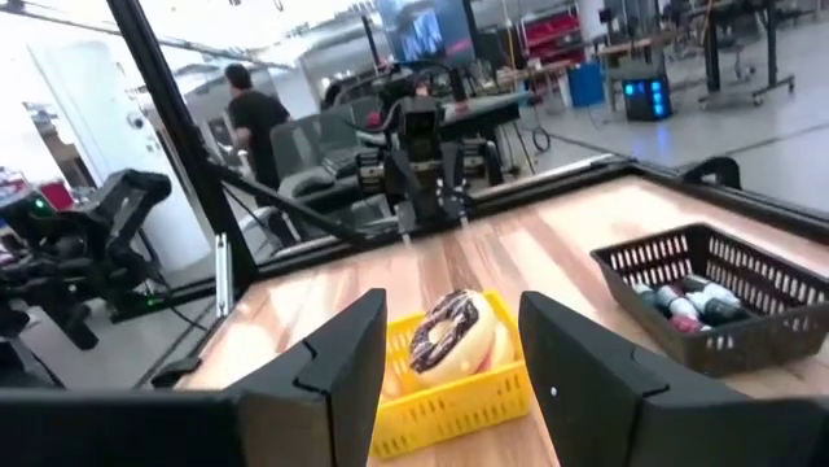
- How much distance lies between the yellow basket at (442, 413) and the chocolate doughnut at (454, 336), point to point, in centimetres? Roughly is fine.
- The segment joining the yellow basket at (442, 413) and the chocolate doughnut at (454, 336) has a length of 5 cm.
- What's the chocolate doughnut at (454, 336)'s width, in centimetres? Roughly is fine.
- Measured across, the chocolate doughnut at (454, 336) comes to 8 cm.
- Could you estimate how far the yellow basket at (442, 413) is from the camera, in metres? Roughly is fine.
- Along the camera's viewing axis, the yellow basket at (442, 413) is 0.30 m out.
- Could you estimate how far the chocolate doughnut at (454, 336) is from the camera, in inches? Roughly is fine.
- The chocolate doughnut at (454, 336) has a depth from the camera of 12 in.
